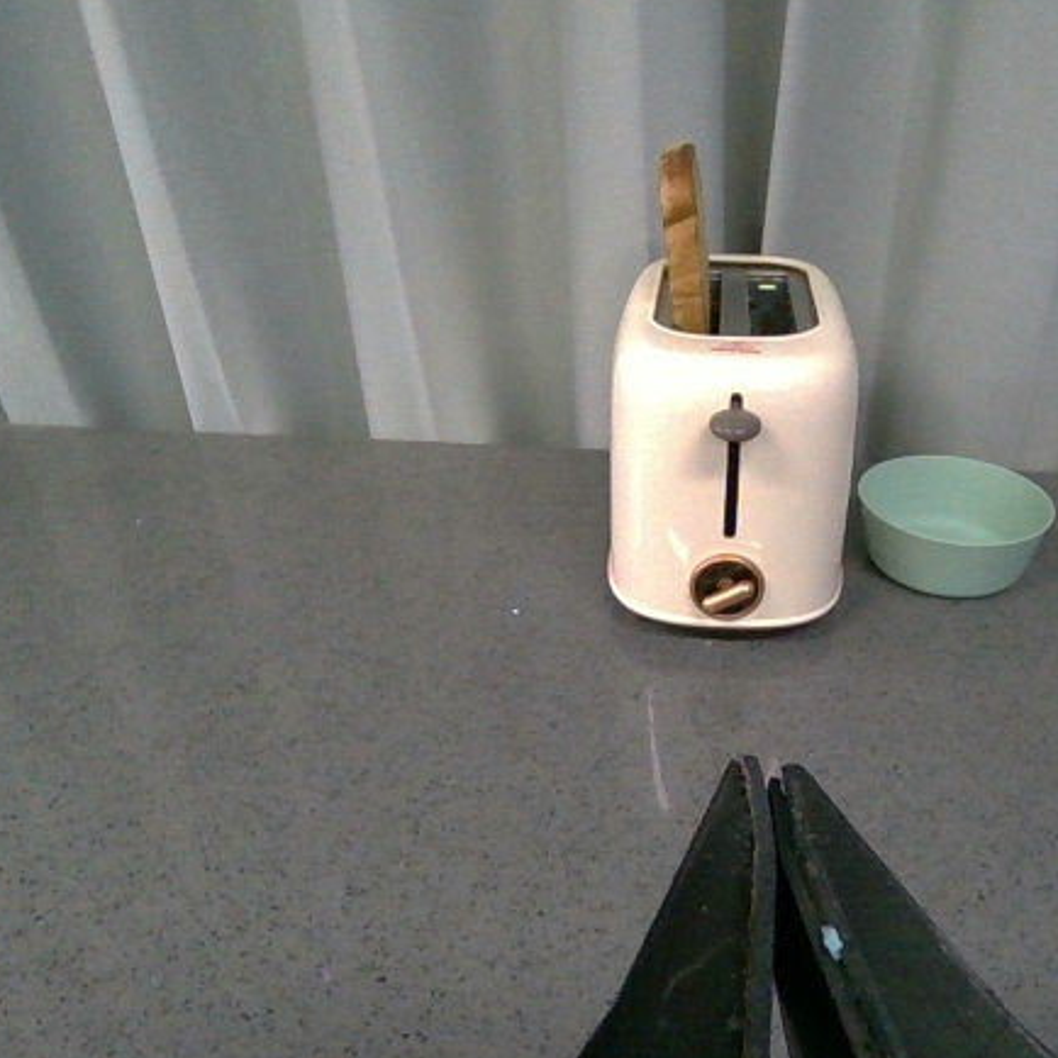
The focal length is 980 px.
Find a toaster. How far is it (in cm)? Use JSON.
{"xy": [734, 420], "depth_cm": 45.2}
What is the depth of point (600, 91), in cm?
62.1
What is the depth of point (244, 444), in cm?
78.2
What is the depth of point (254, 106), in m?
0.666
